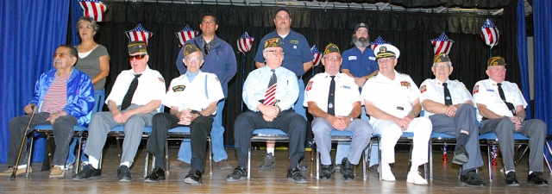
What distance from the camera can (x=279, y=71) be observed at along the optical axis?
464cm

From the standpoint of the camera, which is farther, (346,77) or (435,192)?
(346,77)

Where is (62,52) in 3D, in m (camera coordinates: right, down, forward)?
(-2.08, -0.44, 4.55)

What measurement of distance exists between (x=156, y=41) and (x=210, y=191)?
6160 millimetres

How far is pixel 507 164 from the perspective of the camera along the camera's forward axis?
4328mm

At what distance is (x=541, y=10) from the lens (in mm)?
6168

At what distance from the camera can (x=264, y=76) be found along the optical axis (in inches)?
182

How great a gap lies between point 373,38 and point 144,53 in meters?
5.70

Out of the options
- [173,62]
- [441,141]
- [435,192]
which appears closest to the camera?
[435,192]

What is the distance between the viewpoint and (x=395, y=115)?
181 inches

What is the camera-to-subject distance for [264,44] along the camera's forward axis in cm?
486

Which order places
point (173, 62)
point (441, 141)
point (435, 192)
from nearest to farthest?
point (435, 192), point (441, 141), point (173, 62)

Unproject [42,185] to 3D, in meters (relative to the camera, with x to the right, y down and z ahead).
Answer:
(-1.85, 0.70, 3.70)

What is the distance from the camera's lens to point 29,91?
527cm

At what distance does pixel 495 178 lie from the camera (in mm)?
4867

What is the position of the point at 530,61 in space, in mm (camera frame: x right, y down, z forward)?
(4860, -674, 8898)

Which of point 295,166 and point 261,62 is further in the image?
point 261,62

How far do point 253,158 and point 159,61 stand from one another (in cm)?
350

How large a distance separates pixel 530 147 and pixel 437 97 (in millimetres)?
968

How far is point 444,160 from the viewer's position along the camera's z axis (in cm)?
695

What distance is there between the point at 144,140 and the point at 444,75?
607cm

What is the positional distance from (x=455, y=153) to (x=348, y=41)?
17.5 ft
